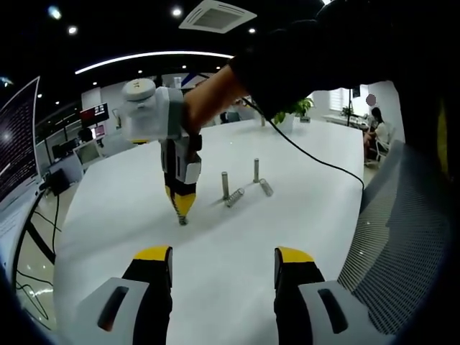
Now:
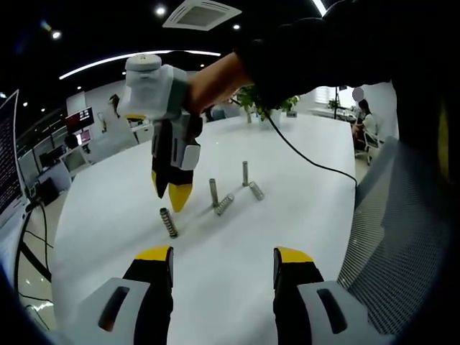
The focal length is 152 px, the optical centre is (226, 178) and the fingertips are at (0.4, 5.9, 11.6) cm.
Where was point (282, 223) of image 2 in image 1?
[289, 218]
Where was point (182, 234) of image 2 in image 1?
[190, 223]
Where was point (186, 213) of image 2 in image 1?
[196, 205]
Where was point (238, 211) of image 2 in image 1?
[248, 205]
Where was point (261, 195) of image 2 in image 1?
[271, 191]
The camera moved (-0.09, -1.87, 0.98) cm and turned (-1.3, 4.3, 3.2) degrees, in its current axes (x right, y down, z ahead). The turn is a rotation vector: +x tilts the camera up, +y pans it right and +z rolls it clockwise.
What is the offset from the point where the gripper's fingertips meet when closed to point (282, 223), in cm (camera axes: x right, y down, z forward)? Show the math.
In image 1: (289, 218)
Lens distortion: small
Corrected for the turn = (289, 218) rotated by (1.3, -4.3, -3.2) degrees = (278, 210)
Disparity in y = 210 - 223 = -13 px
Pixels from centre = 210 - 178 = 32 px
Depth = (focal length * move down - pixels from centre * move ahead) / disparity = (152 * (-1.87) - 32 * 0.98) / (-13) = (-284.24 - 31.36) / (-13) = -315.6 / (-13) = 24.3 cm
Right of the camera ≈ 9.7 cm
Down from the camera ≈ 7.7 cm
From the fingertips = (right, down, depth) - fingertips = (9.7, 7.7, 24.3) - (0.4, 5.9, 11.6) = (9.3, 1.8, 12.7) cm
Between the fingers? no
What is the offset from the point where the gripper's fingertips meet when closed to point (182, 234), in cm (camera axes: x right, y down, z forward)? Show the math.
In image 1: (190, 223)
Lens distortion: too large to triangulate
Depth ≈ 23.9 cm
Right of the camera ≈ -7.5 cm
Down from the camera ≈ 9.5 cm
From the fingertips = (right, down, depth) - fingertips = (-7.5, 9.5, 23.9) - (0.4, 5.9, 11.6) = (-7.9, 3.6, 12.3) cm
Between the fingers? no
